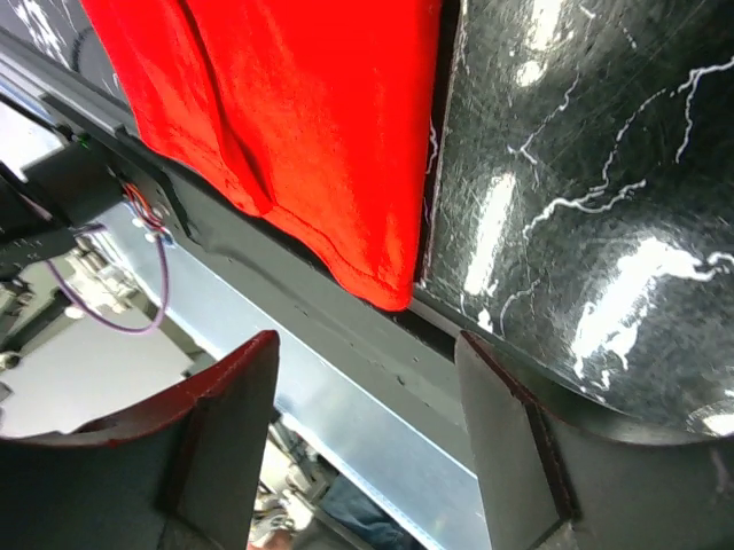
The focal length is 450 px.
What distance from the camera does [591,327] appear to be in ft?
0.509

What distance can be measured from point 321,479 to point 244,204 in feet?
3.094

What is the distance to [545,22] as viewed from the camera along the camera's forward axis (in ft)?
0.336

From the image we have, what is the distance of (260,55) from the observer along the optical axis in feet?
0.540

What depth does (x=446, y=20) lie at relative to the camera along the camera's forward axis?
0.118m

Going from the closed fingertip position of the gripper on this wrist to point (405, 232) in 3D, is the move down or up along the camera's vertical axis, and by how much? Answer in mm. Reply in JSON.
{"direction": "up", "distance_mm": 38}

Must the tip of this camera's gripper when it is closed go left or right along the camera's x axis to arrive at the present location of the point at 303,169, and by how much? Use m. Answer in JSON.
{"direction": "left", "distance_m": 0.028}

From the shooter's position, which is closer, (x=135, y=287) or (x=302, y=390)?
(x=302, y=390)

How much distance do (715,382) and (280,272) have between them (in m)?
0.249

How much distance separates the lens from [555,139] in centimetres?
11.9

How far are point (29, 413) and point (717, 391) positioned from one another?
288.2 centimetres

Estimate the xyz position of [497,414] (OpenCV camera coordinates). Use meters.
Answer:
(0.029, 0.031, 0.105)

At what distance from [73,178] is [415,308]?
0.316 m

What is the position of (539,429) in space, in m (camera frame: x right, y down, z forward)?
(0.030, 0.026, 0.079)

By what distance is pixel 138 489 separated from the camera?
61 mm

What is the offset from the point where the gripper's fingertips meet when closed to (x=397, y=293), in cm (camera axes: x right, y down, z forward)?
(1.3, -1.3, 5.4)

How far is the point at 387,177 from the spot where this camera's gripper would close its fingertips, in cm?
5.8

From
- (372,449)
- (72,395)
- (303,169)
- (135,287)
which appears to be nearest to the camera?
(303,169)

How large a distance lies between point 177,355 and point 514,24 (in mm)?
2787

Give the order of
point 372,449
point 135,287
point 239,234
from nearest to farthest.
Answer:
point 239,234
point 372,449
point 135,287

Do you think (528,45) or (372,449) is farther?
(372,449)

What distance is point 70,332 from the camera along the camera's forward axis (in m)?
2.431

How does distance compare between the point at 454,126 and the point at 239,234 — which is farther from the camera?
the point at 239,234

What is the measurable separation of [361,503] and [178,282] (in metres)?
0.642

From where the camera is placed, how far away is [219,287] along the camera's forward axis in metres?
0.453

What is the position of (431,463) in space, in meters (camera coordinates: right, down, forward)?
(0.049, 0.150, 0.366)

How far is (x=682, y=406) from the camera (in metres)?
0.151
